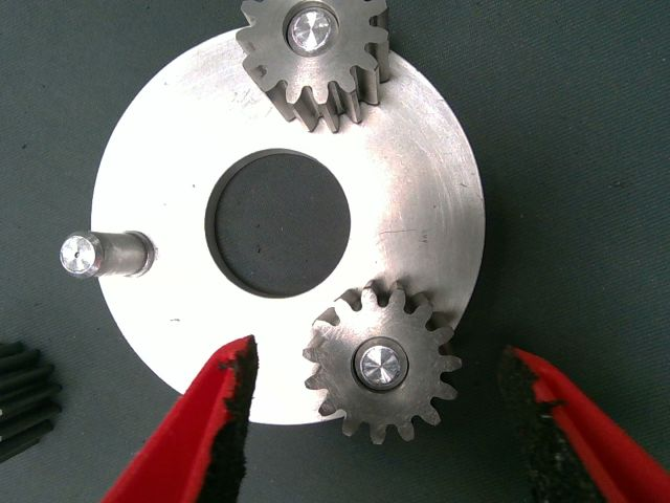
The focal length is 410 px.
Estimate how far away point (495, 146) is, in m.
0.134
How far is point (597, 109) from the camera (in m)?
0.131
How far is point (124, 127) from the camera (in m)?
0.139
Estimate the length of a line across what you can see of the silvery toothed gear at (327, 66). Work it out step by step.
True span: about 4.2 cm
Opposite edges: (244, 66), (388, 66)
Span in the image = 388 - 244 = 144 px
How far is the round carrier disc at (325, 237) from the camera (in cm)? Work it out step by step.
True span: about 13.2 cm
Opposite edges: (92, 206), (479, 259)
Span in the image = sqrt((479 - 92)^2 + (259 - 206)^2) = 391 px
Distance = focal length * true span / span in the image = 410 * 13.2 / 391 = 13.8 cm
